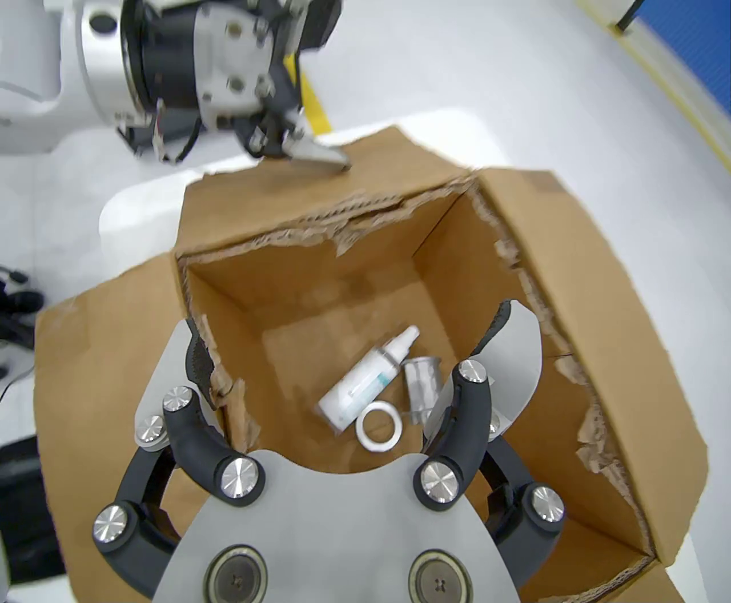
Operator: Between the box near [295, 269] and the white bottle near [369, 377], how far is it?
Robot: 13.3 cm
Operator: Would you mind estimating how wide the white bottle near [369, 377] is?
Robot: 3.7 cm
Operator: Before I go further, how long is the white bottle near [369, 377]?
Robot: 13.6 cm
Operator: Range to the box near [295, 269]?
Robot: 25.5 cm
